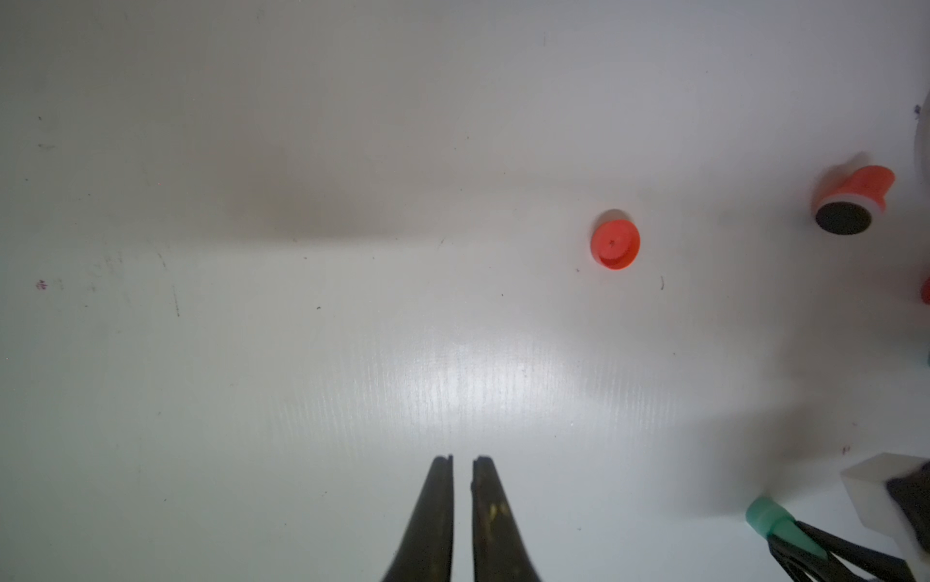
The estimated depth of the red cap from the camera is 7 inches.
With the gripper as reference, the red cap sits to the right.
